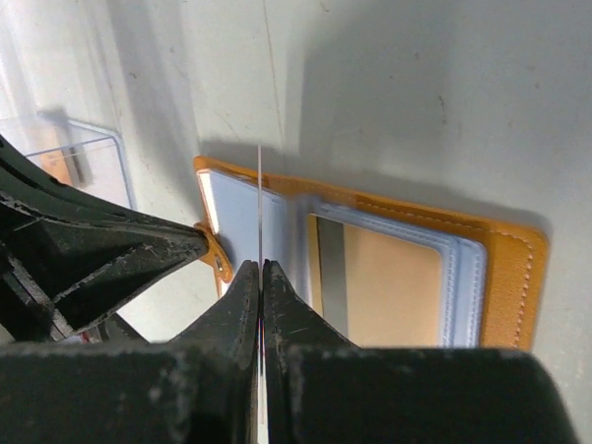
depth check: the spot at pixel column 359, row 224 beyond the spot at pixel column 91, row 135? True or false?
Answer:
false
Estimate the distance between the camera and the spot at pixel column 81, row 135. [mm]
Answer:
334 mm
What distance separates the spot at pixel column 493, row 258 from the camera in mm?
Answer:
125 mm
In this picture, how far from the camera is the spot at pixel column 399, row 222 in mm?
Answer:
145 mm
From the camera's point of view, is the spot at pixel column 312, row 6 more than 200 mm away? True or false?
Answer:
false
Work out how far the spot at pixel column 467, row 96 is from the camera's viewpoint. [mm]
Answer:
115 mm
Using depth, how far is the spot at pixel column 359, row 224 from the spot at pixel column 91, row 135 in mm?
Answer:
254 mm
